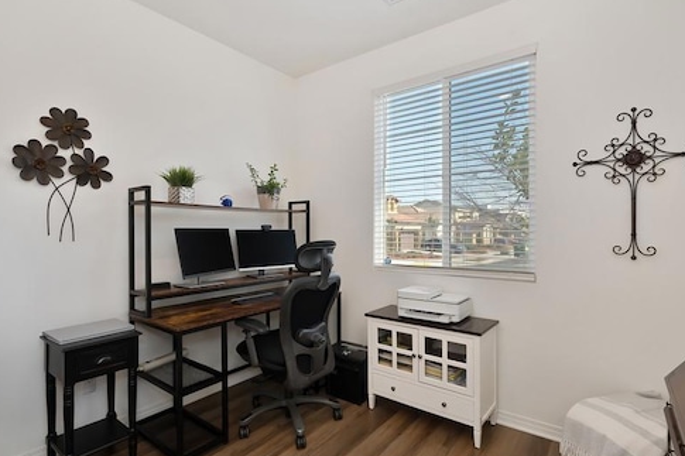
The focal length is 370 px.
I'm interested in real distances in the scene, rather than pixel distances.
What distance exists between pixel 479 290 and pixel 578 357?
0.69 metres

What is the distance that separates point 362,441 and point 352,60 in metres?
3.03

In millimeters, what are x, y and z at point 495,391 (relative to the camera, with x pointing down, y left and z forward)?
(1110, -1031, 2489)

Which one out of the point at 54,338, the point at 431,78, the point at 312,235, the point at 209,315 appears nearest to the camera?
the point at 54,338

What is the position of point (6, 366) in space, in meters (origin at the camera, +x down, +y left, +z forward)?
(0.74, 1.80, 1.97)

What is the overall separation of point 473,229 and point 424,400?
48.6 inches

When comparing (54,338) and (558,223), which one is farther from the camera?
(558,223)

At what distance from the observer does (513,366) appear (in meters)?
2.48

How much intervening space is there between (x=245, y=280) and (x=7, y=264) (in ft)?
4.66

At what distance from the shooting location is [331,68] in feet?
11.5

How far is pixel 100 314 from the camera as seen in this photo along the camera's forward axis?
2.33 metres

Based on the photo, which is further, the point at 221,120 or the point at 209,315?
the point at 221,120

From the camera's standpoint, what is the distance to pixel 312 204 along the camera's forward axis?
142 inches

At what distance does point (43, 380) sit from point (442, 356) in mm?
2365

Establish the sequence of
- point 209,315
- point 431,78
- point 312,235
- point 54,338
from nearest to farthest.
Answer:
point 54,338
point 209,315
point 431,78
point 312,235

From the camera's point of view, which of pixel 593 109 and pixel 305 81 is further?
pixel 305 81

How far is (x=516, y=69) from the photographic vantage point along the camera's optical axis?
2.54 m

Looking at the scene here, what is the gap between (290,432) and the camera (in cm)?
240

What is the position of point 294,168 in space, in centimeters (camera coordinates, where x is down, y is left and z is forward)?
(-59, 48, 374)

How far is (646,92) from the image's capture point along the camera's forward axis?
208 centimetres

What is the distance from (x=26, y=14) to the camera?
2.08 meters

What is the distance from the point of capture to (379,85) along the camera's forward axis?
3189mm

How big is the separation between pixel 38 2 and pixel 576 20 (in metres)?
3.15
